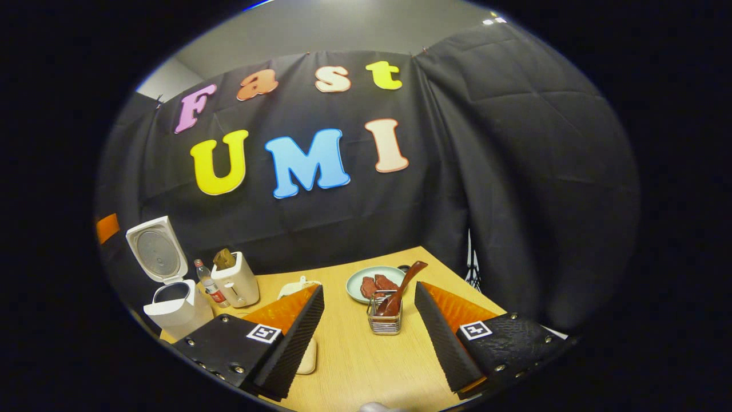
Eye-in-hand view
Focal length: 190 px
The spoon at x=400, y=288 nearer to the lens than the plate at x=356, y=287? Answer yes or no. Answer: yes
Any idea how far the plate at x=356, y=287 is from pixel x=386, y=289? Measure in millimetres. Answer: about 107 millimetres
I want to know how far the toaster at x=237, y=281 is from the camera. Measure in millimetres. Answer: about 419 millimetres
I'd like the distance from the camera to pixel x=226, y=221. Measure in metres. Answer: about 0.654 metres
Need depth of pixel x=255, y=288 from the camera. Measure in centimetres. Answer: about 49.8 centimetres
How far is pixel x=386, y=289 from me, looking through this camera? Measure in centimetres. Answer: about 48.1 centimetres
